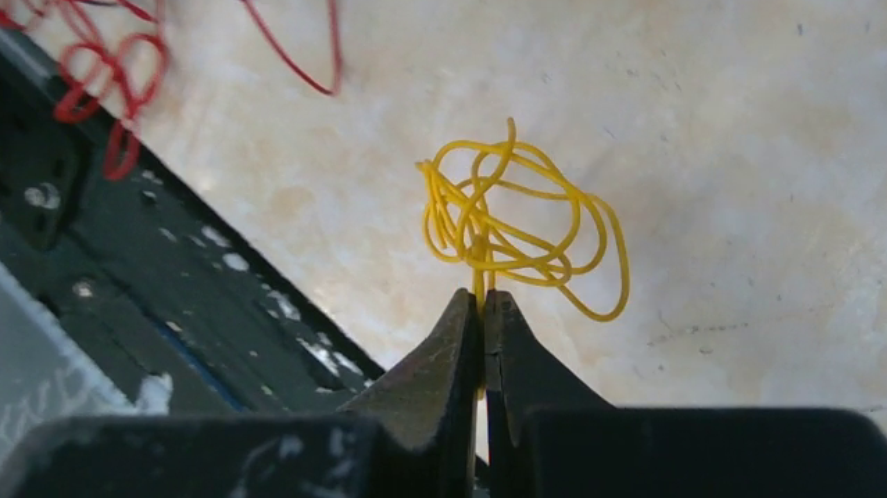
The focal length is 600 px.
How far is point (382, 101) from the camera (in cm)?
22.6
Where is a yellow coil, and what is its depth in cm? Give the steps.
Pixel: (548, 268)
Opposite edges: (446, 146), (602, 321)
Apparent size = √((602 − 446)² + (321 − 146)²) = 234 px
Real size ≈ 8.3 cm
Distance = focal length × real size / apparent size = 600 × 8.3 / 234 = 21.3 cm
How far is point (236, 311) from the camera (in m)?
0.27
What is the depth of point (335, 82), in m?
0.23
